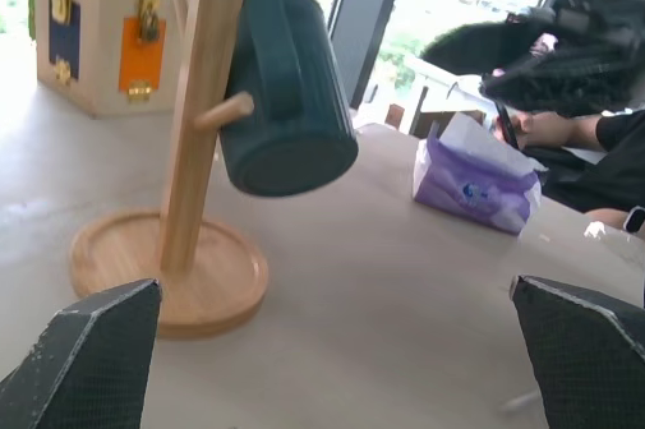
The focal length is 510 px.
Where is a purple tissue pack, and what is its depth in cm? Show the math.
Location: (475, 184)
Opposite edges: (416, 149), (540, 193)
Apparent size = √((540 − 416)² + (193 − 149)²) = 132 px
Real size ≈ 13.3 cm
Depth = focal length × real size / apparent size = 510 × 13.3 / 132 = 51.4 cm
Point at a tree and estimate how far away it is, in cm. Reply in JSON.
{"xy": [198, 121], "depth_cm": 25.1}
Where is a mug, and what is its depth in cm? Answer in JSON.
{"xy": [281, 91], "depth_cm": 23.1}
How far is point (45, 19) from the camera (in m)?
0.50
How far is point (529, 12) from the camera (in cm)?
33.3
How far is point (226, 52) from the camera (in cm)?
23.6
